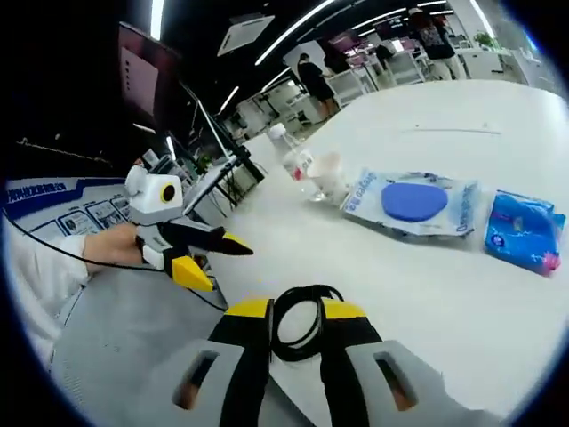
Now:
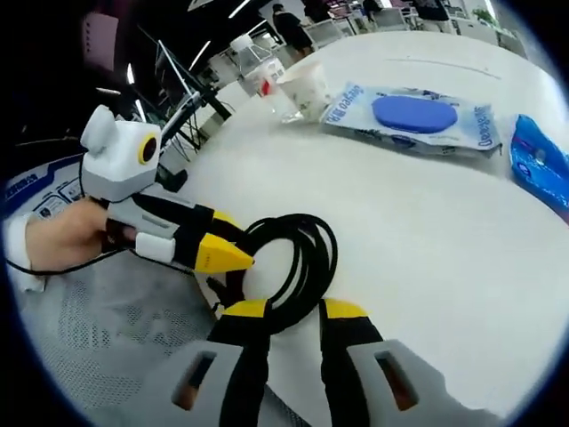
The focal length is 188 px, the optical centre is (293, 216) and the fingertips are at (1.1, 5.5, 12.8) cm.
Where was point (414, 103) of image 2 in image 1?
[415, 190]
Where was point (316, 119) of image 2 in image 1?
[337, 205]
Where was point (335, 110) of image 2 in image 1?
[353, 199]
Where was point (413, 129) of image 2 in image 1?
[409, 219]
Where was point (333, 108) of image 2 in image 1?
[351, 197]
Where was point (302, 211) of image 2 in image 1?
[321, 282]
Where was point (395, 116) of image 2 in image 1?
[397, 208]
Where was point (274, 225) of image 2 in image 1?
[300, 291]
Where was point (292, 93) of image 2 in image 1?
[320, 185]
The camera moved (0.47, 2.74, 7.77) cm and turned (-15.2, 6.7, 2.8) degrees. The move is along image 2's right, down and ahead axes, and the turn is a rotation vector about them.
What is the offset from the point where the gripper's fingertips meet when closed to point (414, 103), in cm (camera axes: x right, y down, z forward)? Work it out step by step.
Match in image 1: (415, 190)
Lens distortion: too large to triangulate
Estimated depth ≈ 16.2 cm
Right of the camera ≈ 14.8 cm
Down from the camera ≈ -13.8 cm
Offset = (right, down, depth) − fingertips = (14.8, -13.8, 16.2) − (1.1, 5.5, 12.8) = (13.7, -19.3, 3.4) cm
Would the fingertips close on that exact spot? no
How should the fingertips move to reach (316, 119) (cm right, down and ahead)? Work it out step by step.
Match in image 1: (337, 205)
Lens distortion: too large to triangulate
Estimated depth ≈ 24.3 cm
Right of the camera ≈ 3.3 cm
Down from the camera ≈ -14.0 cm
Offset = (right, down, depth) − fingertips = (3.3, -14.0, 24.3) − (1.1, 5.5, 12.8) = (2.2, -19.5, 11.5) cm
Would the fingertips close on that exact spot? no
